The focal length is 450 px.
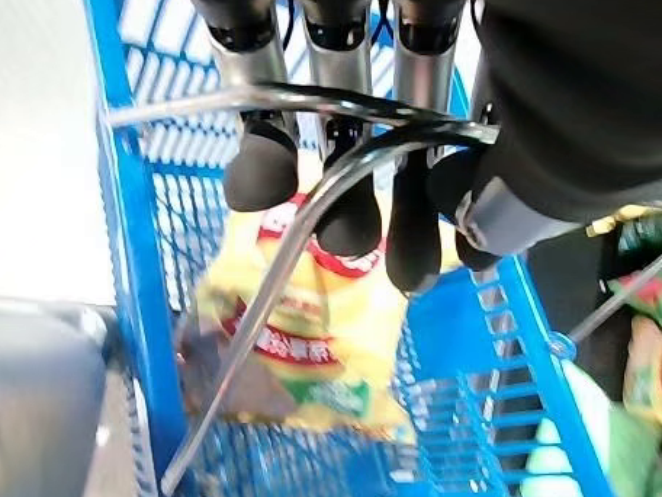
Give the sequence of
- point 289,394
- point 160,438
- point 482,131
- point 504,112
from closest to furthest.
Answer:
point 504,112 < point 482,131 < point 160,438 < point 289,394

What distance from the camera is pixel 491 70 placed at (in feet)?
0.22

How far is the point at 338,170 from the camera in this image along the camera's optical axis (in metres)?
0.11

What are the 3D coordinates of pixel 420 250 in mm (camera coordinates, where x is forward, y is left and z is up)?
(132, -26, -1)

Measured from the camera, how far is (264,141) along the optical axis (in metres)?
0.12

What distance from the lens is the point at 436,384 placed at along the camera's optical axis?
1.395 feet

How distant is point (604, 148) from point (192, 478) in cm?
20.4

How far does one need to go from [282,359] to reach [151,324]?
0.15 metres

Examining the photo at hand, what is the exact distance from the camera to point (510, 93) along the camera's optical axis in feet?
0.21

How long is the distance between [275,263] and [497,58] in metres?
0.08

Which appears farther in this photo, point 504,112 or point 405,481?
point 405,481

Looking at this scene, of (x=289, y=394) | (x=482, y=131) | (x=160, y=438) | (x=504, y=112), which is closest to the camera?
(x=504, y=112)

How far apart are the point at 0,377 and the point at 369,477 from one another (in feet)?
1.00

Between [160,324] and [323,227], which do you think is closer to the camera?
[323,227]

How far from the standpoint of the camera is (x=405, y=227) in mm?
132

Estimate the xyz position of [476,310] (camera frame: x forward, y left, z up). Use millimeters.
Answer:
(391, -127, -54)

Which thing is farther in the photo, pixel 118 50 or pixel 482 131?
pixel 118 50

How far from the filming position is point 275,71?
0.11 metres

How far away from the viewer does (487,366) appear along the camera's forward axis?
388mm

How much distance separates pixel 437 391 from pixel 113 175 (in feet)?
1.11

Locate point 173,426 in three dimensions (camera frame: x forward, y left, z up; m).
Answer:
(0.195, 0.066, -0.075)

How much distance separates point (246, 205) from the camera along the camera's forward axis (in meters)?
0.12

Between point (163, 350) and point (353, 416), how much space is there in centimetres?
19.9
